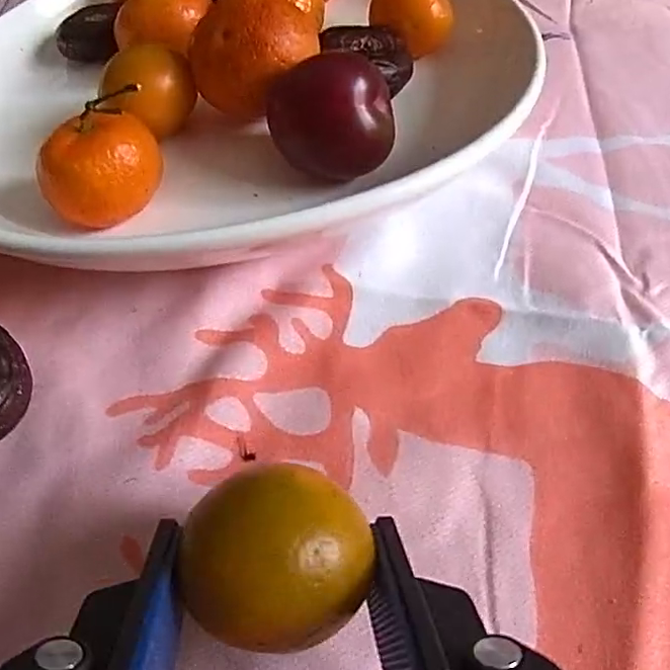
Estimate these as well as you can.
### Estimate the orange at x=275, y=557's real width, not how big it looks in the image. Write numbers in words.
Thirty-seven millimetres.

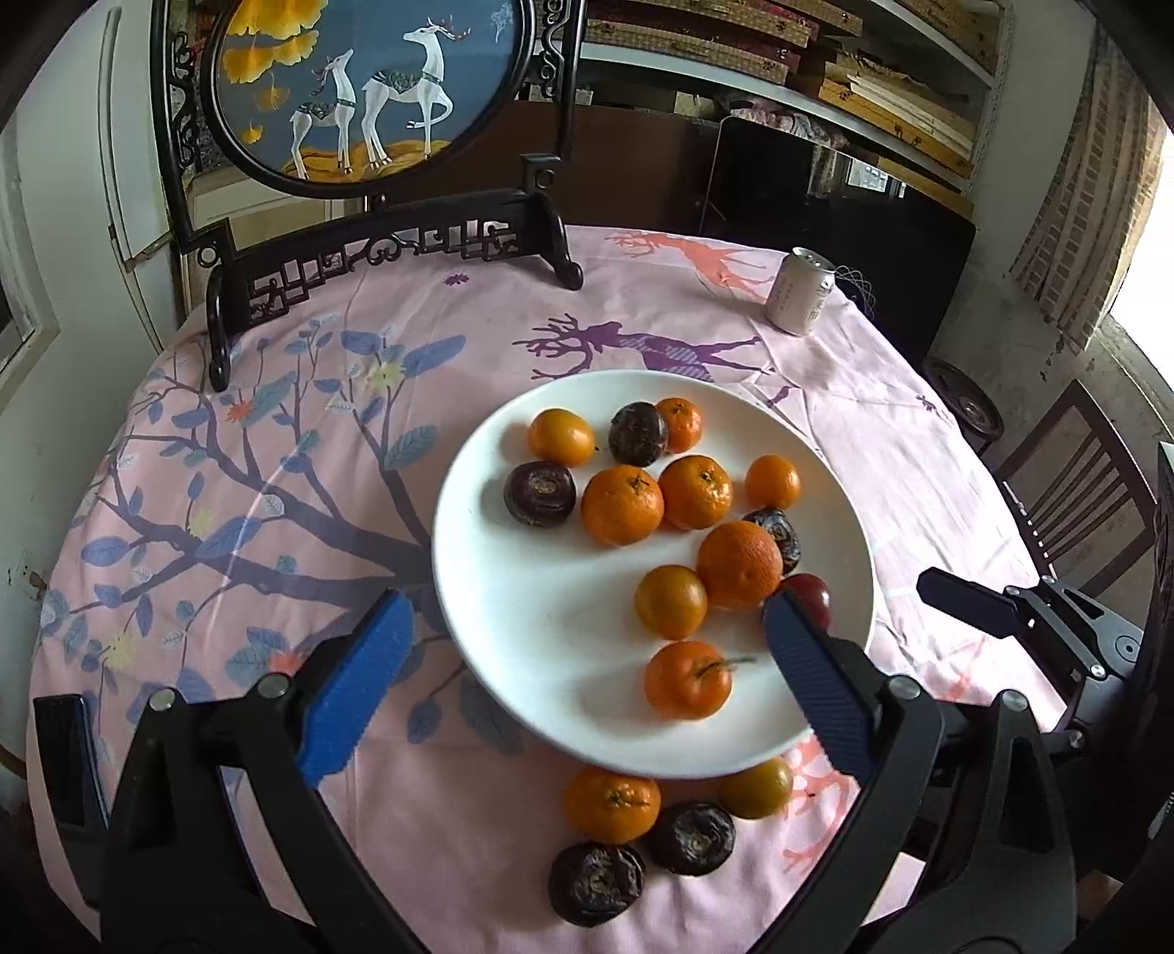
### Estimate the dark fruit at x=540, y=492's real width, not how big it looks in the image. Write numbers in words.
Forty millimetres.

